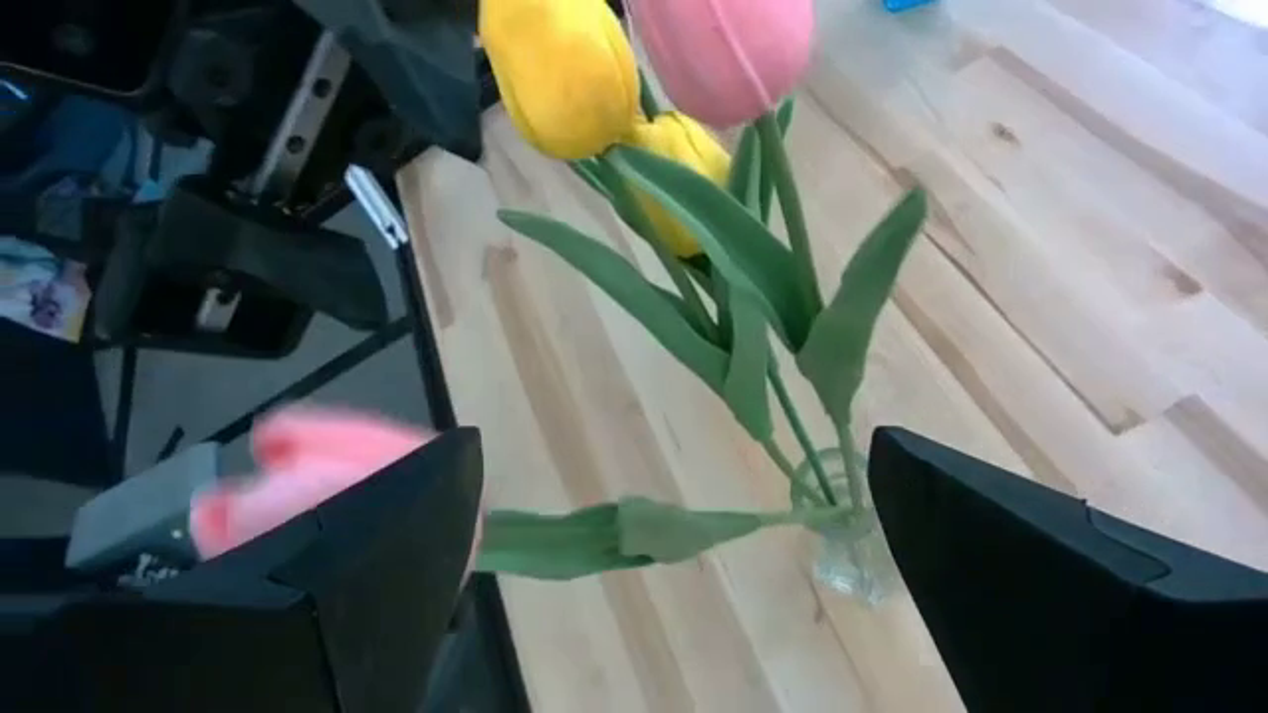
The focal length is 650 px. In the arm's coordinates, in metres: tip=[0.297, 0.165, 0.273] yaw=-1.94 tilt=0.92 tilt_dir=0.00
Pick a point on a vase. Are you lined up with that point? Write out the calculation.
Vase: pixel (856, 571)
Going straight down, the gripper lands at: (879, 607)
Gap right in the picture ≈ -0.009 m
Gap up in the picture ≈ 0.019 m
Picture right, in the arm's axes = (cos(yaw), sin(yaw)) = (cos(-1.94), sin(-1.94)) = (-0.361, -0.933)
Picture up, in the arm's axes = (-sin(yaw), cos(yaw)) = (0.933, -0.361)
Move = gap right × picture right + gap up × picture up = -0.009 × (-0.361, -0.933) + 0.019 × (0.933, -0.361) = (0.021, 0.002) m
Target = tip + move = (0.297, 0.165) + (0.021, 0.002) = (0.318, 0.167) m
Length of the move = √(0.021² + 0.002²) = 0.021 m
Lined up (within 0.02 m)? 0.021 ≥ 0.02, so no
